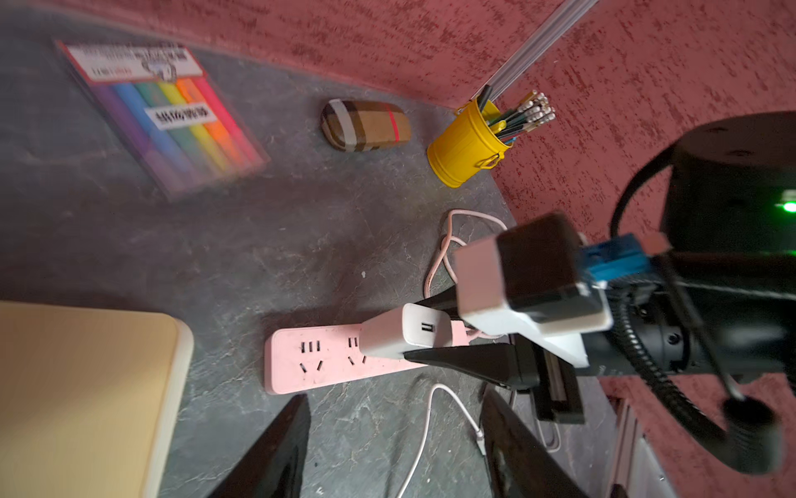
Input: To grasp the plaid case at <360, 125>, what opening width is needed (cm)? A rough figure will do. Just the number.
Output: 6
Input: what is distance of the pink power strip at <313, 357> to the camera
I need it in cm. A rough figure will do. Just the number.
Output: 22
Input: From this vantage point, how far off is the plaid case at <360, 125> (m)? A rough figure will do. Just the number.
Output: 0.37
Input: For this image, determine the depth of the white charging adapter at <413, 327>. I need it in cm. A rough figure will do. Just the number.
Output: 19
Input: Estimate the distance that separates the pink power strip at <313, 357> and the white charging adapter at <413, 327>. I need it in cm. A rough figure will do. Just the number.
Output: 9
